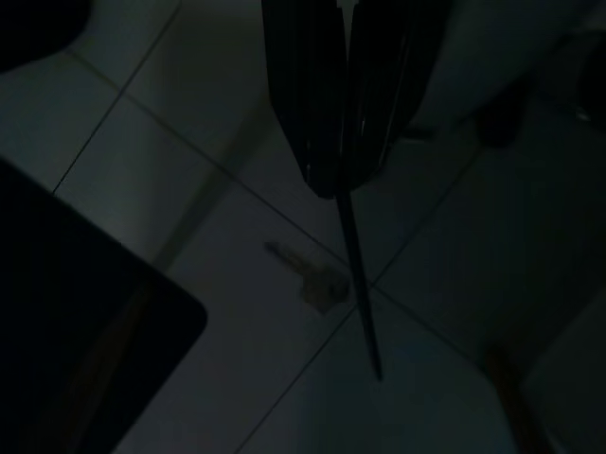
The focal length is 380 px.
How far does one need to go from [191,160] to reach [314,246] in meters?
0.293

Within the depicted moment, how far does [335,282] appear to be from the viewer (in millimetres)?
735

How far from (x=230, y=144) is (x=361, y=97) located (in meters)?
0.711

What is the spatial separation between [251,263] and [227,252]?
51 mm

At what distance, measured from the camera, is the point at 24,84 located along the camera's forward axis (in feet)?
2.577

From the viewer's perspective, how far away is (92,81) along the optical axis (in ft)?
2.566

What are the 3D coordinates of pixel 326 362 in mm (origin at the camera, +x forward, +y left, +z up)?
(764, -46, -279)

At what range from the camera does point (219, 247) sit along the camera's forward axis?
2.465 feet

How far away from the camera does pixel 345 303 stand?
742mm

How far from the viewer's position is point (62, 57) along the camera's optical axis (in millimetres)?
793

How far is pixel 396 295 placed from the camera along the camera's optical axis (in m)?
0.725

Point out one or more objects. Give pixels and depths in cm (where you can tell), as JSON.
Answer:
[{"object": "floor tiles", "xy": [142, 190]}, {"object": "keys", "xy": [317, 284], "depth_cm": 73.7}]

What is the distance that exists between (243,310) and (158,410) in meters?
0.264

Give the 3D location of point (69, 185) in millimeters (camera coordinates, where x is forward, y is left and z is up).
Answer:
(763, 466, 73)

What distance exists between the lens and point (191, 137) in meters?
0.757
